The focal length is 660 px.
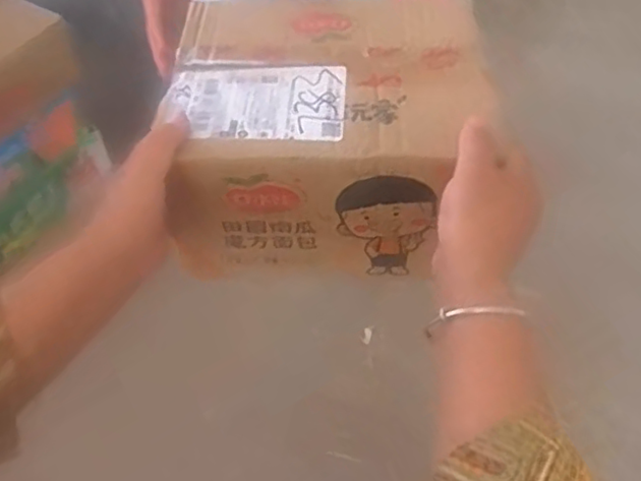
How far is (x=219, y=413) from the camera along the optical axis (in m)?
1.433

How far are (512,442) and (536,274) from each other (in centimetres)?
118.1

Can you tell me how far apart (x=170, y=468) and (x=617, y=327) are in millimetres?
954

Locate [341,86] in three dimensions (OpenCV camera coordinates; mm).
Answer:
(16, -116, 478)

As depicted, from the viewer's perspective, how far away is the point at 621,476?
1.283 m

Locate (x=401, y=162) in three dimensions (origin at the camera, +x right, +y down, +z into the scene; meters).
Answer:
(0.056, -0.055, 0.447)

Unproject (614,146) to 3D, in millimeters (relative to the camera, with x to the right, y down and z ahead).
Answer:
(765, -249, 1696)

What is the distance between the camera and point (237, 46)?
51.1 cm

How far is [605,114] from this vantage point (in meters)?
1.757

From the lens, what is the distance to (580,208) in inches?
60.52

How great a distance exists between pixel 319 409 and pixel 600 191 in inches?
32.71

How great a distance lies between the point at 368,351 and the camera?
146.3 centimetres

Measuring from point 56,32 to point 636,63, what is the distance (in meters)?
1.700

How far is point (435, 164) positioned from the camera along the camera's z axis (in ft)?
1.449

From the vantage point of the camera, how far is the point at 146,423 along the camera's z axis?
1424 millimetres

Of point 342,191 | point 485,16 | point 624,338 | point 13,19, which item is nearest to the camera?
point 342,191

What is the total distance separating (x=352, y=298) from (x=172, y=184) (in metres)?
1.061

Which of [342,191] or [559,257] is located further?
[559,257]

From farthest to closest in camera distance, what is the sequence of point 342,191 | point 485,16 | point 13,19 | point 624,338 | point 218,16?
point 485,16, point 624,338, point 13,19, point 218,16, point 342,191

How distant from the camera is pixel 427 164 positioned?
443 millimetres

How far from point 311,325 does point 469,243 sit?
1.106 m

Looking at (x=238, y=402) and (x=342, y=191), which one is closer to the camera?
(x=342, y=191)

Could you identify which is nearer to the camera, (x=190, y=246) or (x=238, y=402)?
(x=190, y=246)
